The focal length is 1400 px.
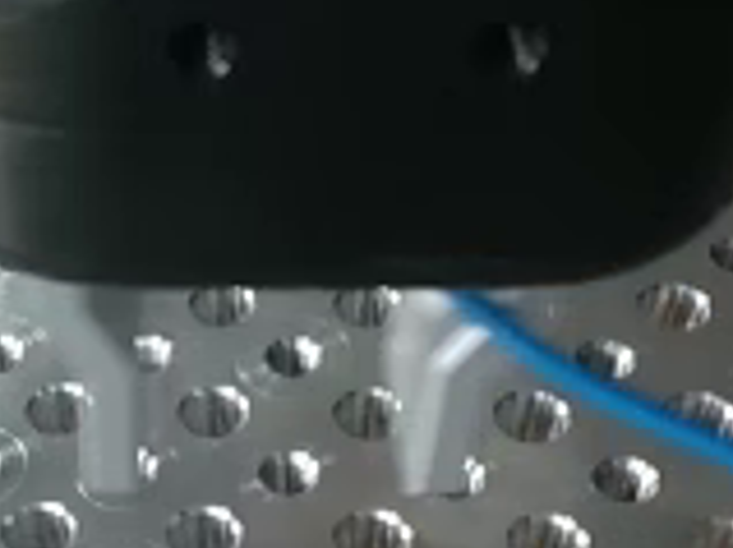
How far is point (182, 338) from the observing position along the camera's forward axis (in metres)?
0.189

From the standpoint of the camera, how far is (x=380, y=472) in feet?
0.569

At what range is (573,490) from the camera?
0.172 meters

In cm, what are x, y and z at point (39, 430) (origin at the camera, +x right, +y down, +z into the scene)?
(-4.3, 2.0, 17.9)

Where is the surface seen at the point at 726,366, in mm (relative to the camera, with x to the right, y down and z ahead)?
(46, 12, 188)

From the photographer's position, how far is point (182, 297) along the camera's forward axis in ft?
0.637

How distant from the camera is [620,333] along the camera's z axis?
19.2 centimetres

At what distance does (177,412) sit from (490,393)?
0.040m

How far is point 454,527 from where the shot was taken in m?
0.168

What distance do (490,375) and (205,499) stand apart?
0.040 metres

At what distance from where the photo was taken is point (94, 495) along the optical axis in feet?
0.554

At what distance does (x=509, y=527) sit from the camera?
168 mm

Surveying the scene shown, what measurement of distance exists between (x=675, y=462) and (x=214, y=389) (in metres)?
0.058

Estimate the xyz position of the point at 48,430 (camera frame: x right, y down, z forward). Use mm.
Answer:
(-42, 21, 182)

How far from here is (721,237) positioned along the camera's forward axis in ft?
0.676
